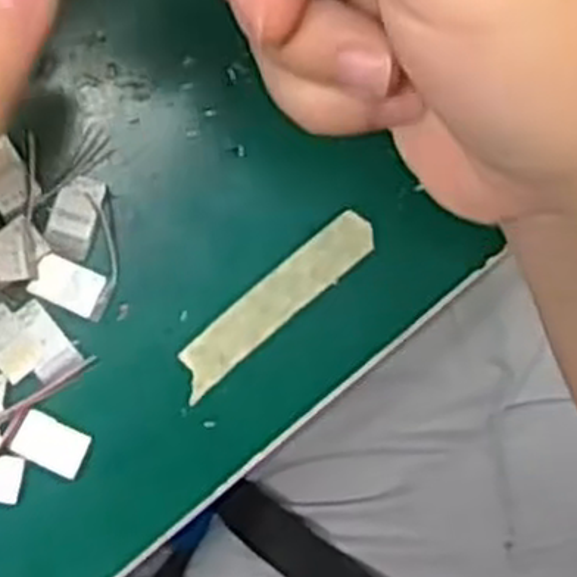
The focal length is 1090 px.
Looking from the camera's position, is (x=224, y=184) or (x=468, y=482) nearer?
(x=224, y=184)

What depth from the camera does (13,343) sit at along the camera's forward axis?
270 mm

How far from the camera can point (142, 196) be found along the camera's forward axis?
0.919 ft

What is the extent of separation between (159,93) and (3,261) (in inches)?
2.31

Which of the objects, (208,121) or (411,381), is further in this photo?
(411,381)

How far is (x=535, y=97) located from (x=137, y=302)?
0.12 meters

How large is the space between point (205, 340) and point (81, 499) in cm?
5.1

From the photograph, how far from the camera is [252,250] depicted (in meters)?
0.29

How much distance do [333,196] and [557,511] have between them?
9.89 inches

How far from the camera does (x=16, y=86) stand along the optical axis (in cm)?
18.5

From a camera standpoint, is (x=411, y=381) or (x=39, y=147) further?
(x=411, y=381)

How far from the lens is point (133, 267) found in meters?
0.28

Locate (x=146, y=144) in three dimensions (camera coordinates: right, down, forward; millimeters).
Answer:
(-36, -37, 280)

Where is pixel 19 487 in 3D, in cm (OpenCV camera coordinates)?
(-6.8, 5.0, 27.3)

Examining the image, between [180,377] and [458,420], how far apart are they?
0.753 feet

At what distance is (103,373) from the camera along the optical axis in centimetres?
27.8

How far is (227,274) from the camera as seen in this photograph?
285mm

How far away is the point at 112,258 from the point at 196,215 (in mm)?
24

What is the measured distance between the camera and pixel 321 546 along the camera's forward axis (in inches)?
19.52

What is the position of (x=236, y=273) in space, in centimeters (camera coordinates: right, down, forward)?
(-1.4, -0.4, 28.5)

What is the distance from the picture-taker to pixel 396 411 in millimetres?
490
